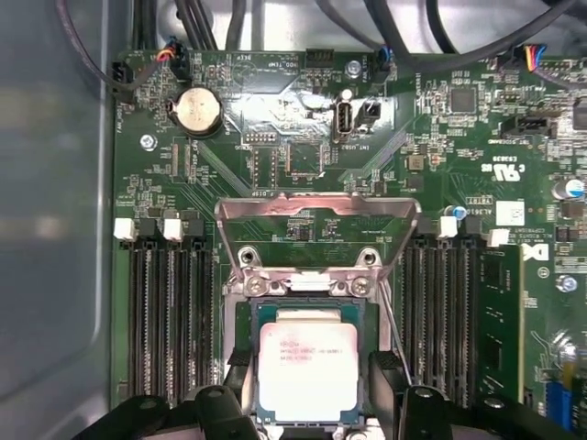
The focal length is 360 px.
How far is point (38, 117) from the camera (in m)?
0.12
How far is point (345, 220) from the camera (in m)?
0.17
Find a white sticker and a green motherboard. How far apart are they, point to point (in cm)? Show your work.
White sticker: pixel (508, 211), depth ≈ 16.9 cm
Green motherboard: pixel (483, 137), depth ≈ 17.0 cm
Gap across the image ≈ 3.6 cm
Depth gap = 17.0 - 16.9 = 0.1 cm
Distance = √(gap across the image² + depth gap²) = √(3.6² + 0.1²) = 3.6 cm
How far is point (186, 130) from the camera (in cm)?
16.6
